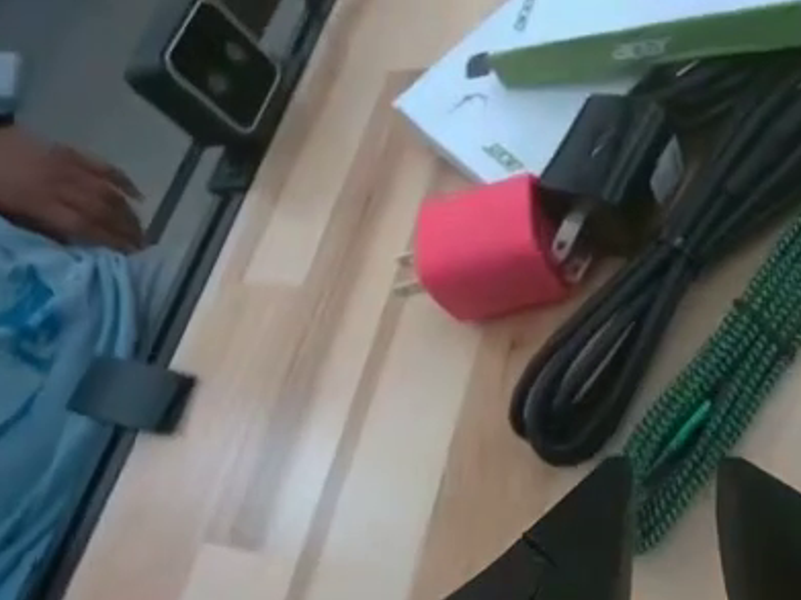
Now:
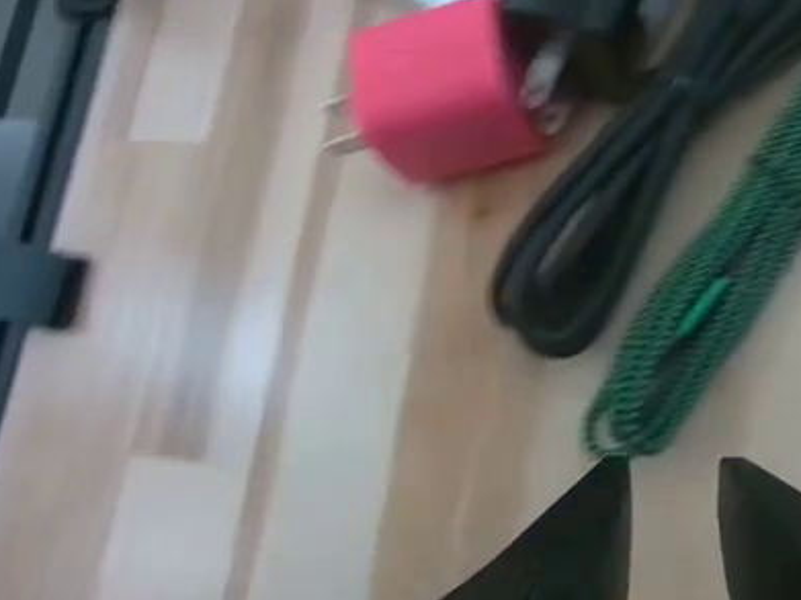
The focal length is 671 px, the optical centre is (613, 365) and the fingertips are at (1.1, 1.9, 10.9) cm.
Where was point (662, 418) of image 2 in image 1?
[654, 521]
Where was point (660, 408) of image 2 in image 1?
[651, 514]
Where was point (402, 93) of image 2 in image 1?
[454, 249]
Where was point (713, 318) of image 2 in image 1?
[700, 437]
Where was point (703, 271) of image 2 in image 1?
[691, 393]
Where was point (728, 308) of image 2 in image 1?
[712, 427]
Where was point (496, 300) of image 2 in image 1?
[517, 415]
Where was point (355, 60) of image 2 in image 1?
[420, 224]
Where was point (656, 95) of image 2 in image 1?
[656, 250]
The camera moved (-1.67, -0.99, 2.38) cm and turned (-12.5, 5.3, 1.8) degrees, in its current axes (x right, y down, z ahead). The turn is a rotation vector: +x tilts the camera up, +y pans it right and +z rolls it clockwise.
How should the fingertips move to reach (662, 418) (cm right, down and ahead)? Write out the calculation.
Match in image 1: (654, 521)
Lens distortion: small
With the camera's turn undone = (654, 521) rotated by (12.5, -5.3, -1.8) degrees = (594, 371)
Parallax in x = 594 - 662 = -68 px
Pixels from centre = 594 - 613 = -19 px
Depth = (focal length · move right - pixels from centre · move ahead) / parallax = (671 · (-1.67) - (-19) · 2.38) / (-68) = (-1120.57 - (-45.22)) / (-68) = -1075.35 / (-68) = 15.8 cm
Right of the camera = (x - centre x) · depth / focal length = (662 - 613) · 15.8 / 671 = 1.2 cm
Down from the camera = (y - centre y) · depth / focal length = (418 - 365) · 15.8 / 671 = 1.2 cm
From the fingertips = (right, down, depth) - fingertips = (1.2, 1.2, 15.8) - (1.1, 1.9, 10.9) = (0.1, -0.7, 4.9) cm
Between the fingers? no
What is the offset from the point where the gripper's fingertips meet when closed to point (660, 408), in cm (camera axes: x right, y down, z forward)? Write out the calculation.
Match in image 1: (651, 514)
Lens distortion: small
With the camera's turn undone = (651, 514) rotated by (12.5, -5.3, -1.8) degrees = (591, 365)
Parallax in x = 591 - 660 = -69 px
Pixels from centre = 591 - 613 = -22 px
Depth = (focal length · move right - pixels from centre · move ahead) / parallax = (671 · (-1.67) - (-22) · 2.38) / (-69) = (-1120.57 - (-52.36)) / (-69) = -1068.21 / (-69) = 15.5 cm
Right of the camera = (x - centre x) · depth / focal length = (660 - 613) · 15.5 / 671 = 1.1 cm
Down from the camera = (y - centre y) · depth / focal length = (408 - 365) · 15.5 / 671 = 1.0 cm
From the fingertips = (right, down, depth) - fingertips = (1.1, 1.0, 15.5) - (1.1, 1.9, 10.9) = (0.0, -0.9, 4.6) cm
Between the fingers? no
